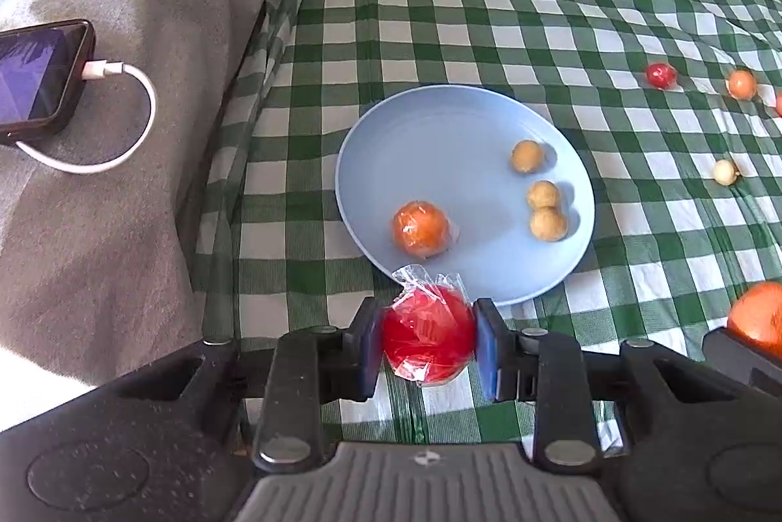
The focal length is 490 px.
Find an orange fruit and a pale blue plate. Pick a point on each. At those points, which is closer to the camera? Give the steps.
Orange fruit: pixel (768, 314), depth: about 14.4 cm
Pale blue plate: pixel (439, 146), depth: about 39.0 cm
Compare the depths: 14.4 < 39.0
Closer: orange fruit
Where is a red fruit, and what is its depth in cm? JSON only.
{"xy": [659, 73], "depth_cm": 47.4}
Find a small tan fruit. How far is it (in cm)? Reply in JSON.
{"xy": [547, 225], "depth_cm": 34.6}
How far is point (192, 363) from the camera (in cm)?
8.2
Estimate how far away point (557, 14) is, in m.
0.525
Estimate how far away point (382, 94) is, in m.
0.422
